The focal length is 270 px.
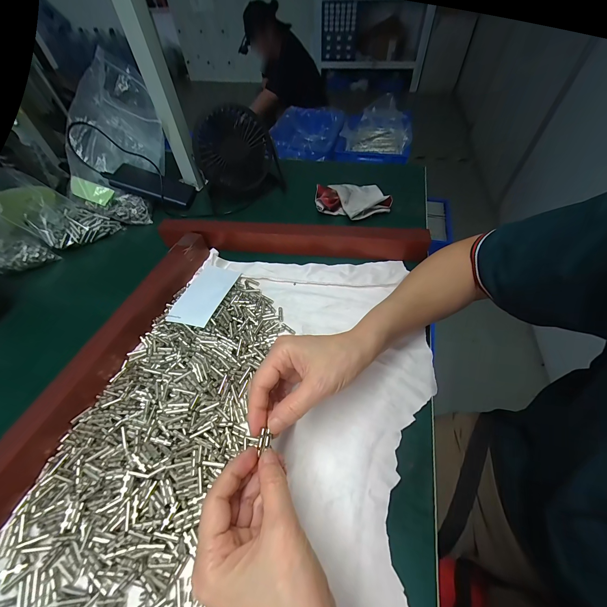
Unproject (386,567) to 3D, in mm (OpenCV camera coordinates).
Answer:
(61, 193, 196)

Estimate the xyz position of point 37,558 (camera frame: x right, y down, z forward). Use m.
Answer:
(-0.211, 0.202, 0.213)

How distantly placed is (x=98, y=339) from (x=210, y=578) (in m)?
0.284

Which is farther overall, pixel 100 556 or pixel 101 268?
pixel 101 268

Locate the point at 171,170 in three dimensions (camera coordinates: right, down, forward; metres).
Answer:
(-0.251, -0.253, 0.511)

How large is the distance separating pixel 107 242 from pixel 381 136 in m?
1.238

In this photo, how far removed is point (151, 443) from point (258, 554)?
145 millimetres

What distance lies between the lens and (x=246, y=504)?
196 millimetres

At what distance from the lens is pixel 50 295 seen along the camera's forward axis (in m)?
0.441

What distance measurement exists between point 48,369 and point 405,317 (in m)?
0.555

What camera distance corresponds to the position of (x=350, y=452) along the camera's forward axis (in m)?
0.244

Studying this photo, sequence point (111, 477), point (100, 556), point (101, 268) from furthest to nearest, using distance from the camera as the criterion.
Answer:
point (101, 268), point (111, 477), point (100, 556)

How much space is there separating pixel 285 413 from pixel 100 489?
7.10 inches

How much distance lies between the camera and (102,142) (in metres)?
0.471

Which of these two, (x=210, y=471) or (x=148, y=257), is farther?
(x=148, y=257)

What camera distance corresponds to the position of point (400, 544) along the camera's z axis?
204 mm

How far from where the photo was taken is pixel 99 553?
209 mm

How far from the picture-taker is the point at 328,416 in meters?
0.265

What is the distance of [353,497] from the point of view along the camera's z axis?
0.223 m

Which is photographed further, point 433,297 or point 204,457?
point 433,297

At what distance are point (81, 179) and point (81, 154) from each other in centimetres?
4.5

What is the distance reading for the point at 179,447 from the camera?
9.49 inches

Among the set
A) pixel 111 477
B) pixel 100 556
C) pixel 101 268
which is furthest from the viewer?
pixel 101 268
